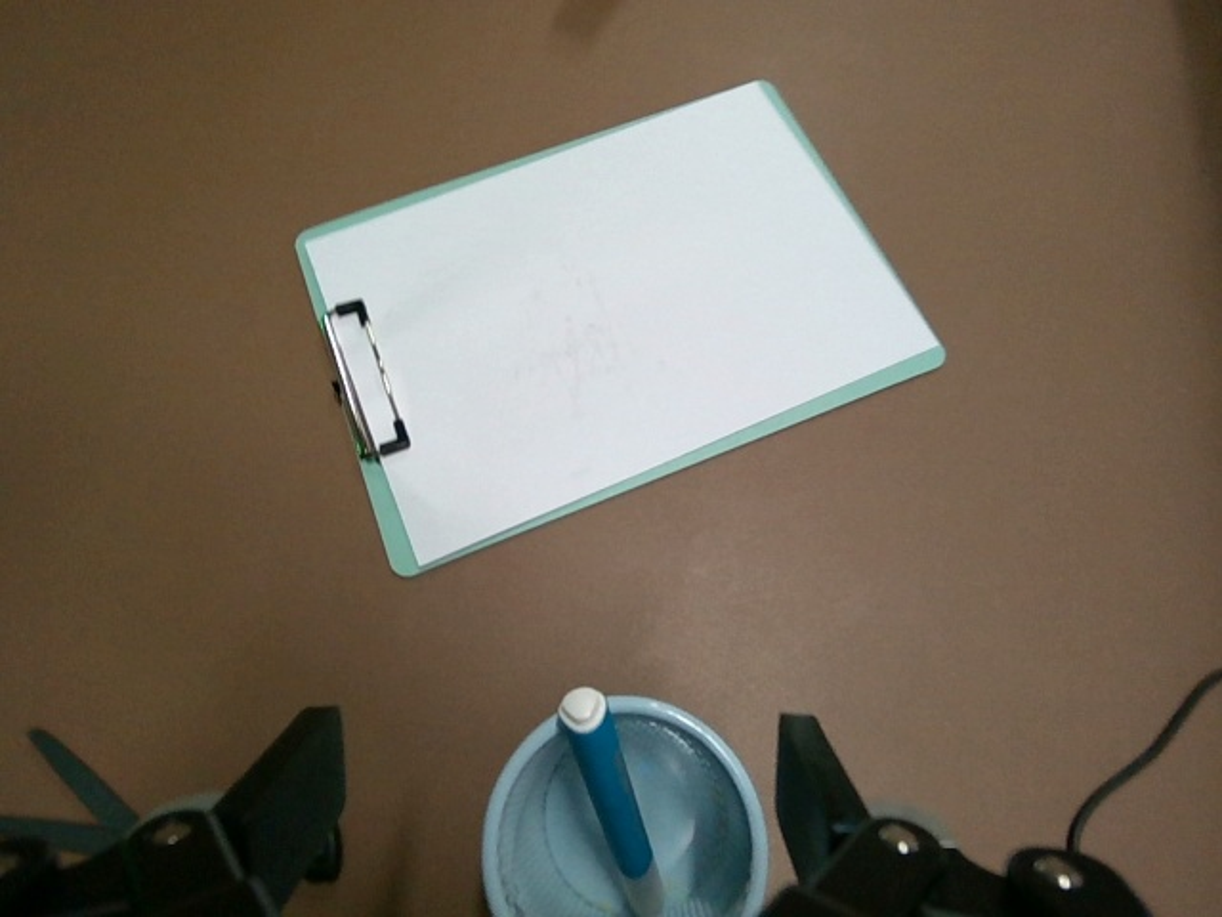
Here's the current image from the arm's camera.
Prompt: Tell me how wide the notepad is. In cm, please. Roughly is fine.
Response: About 30 cm

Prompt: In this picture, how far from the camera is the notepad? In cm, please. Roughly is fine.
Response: About 41 cm

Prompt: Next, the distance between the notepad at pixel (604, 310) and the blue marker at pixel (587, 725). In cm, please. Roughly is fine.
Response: About 25 cm

